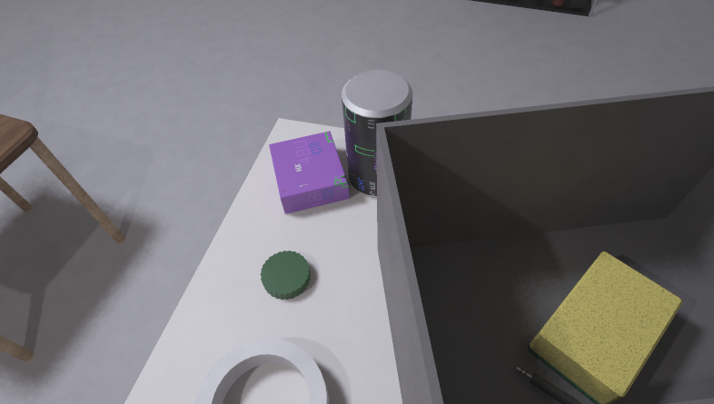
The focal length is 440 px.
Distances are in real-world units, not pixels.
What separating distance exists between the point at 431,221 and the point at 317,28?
5.944ft

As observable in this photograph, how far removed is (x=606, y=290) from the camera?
14.10 inches

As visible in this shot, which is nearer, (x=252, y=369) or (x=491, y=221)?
(x=252, y=369)

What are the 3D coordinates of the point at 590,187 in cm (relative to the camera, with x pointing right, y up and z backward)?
(20.6, 1.3, -38.7)

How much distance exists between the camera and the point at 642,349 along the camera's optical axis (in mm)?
328

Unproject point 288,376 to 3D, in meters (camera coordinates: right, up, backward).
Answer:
(-0.058, -0.148, -0.368)

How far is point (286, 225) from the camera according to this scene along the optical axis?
0.462 meters

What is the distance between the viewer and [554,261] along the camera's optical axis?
1.376 feet

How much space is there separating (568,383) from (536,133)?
0.667 ft

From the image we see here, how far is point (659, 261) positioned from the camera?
0.415 m

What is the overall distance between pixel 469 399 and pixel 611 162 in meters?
0.227

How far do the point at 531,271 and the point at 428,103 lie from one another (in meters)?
1.323

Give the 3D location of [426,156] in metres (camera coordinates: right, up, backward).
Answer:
(0.053, 0.034, -0.330)

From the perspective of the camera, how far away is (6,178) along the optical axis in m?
1.519

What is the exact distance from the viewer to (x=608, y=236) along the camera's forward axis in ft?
1.423

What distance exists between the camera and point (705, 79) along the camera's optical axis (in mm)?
1673

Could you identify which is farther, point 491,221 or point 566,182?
point 491,221

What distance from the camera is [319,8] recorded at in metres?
2.105

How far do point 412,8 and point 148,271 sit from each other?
1.629 m

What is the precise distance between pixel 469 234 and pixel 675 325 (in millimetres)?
188
